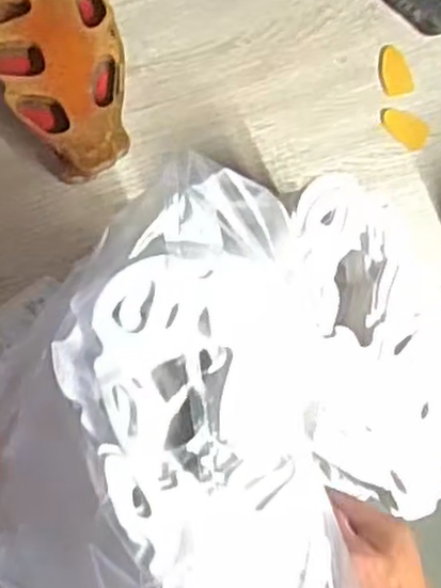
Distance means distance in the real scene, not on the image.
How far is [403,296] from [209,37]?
294 mm

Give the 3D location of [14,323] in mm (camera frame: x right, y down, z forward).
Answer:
(-174, 25, 640)

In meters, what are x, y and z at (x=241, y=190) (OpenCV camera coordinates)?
(0.011, -0.059, 0.459)

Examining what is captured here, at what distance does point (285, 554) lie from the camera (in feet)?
1.389

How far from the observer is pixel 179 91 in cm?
69.9

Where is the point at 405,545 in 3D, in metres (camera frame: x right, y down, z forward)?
(0.114, 0.158, 0.498)

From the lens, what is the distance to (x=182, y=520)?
16.26 inches

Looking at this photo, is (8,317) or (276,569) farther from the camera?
(8,317)

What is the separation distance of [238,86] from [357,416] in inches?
12.52

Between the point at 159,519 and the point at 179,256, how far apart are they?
5.63 inches

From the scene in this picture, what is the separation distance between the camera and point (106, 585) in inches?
15.75

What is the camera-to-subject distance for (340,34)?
75.3cm

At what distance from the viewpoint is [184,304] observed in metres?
0.431

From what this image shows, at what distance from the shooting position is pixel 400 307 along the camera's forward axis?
1.929 feet

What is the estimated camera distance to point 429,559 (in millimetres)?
1583

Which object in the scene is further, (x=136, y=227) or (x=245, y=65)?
(x=245, y=65)

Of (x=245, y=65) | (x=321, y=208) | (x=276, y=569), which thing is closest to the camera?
(x=276, y=569)

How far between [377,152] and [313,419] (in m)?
0.288

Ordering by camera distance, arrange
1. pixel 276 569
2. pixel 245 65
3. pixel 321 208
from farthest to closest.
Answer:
pixel 245 65 > pixel 321 208 > pixel 276 569

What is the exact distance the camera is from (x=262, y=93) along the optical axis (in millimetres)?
721

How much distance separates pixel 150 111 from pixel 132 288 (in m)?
0.308

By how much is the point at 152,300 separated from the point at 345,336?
19.6 centimetres
